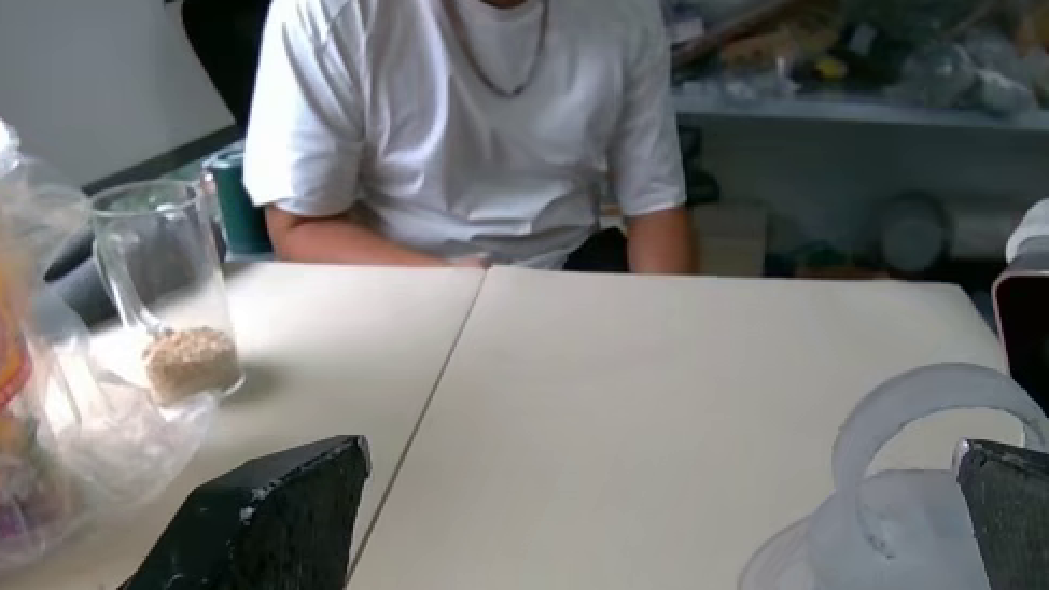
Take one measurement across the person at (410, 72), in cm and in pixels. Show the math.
Actual span ≈ 45.9 cm
Edges: (256, 67), (667, 81)
Span in the image = √((667 - 256)² + (81 - 67)²) = 411 px
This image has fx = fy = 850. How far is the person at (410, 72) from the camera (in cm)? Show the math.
Depth = focal length × actual span / span in the image = 850 × 45.9 / 411 = 94.9 cm
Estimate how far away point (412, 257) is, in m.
0.983
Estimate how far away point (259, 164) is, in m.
0.966
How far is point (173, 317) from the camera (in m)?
0.503
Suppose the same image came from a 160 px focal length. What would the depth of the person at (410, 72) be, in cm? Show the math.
Depth = focal length × actual span / span in the image = 160 × 45.9 / 411 = 17.9 cm
